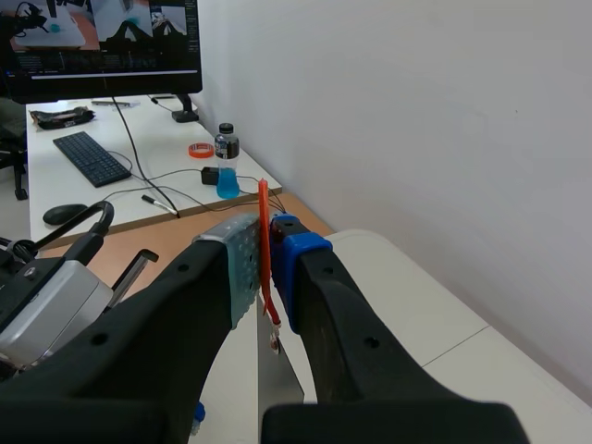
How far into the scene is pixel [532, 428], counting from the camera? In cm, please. 41.1 centimeters
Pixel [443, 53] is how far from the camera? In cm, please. 62.0 centimeters
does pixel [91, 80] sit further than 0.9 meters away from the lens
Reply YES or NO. YES
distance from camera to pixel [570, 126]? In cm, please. 49.4 centimeters
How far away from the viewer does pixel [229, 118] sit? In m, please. 1.424 meters
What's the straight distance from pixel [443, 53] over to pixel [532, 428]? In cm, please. 56.9 centimeters
